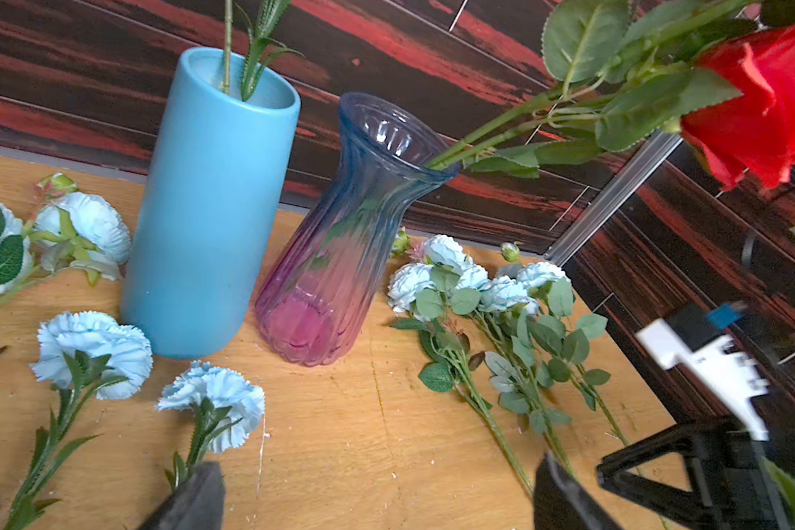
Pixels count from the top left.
I need the red rose at the blue vase seen at (224, 138). Do I move it left or right in the picture?
[a] right [b] left
b
If the robot picked up the red rose, which way would it have to carry it in the image to reach the purple vase seen at (320, 286), down or up?
[a] up [b] down
b
To reach the blue vase seen at (224, 138) in this image, which way should the purple vase seen at (320, 286) go vertically?
[a] down [b] up
b
With respect to the red rose, where is the purple vase seen at (320, 286) in depth from the camera: farther or closer?
[a] farther [b] closer
a
In which horizontal direction in the image should the gripper be moved to line up with the purple vase seen at (320, 286)?
[a] left [b] right
a
How does the red rose compare with the blue vase seen at (224, 138) in distance from the camera? Choose closer or farther.
[a] closer [b] farther
a
